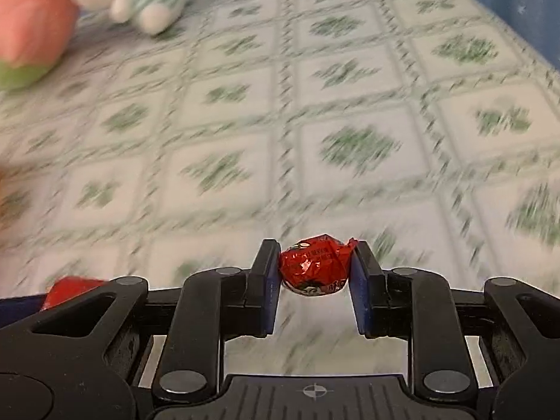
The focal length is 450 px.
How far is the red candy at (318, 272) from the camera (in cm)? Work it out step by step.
Actual size ~ 1.8 cm
Edges: (318, 236), (318, 294)
Apparent size = 294 - 236 = 58 px
Depth = focal length * actual size / apparent size = 450 * 1.8 / 58 = 14.0 cm
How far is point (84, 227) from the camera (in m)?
0.296
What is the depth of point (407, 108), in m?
0.319
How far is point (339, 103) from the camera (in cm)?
33.9
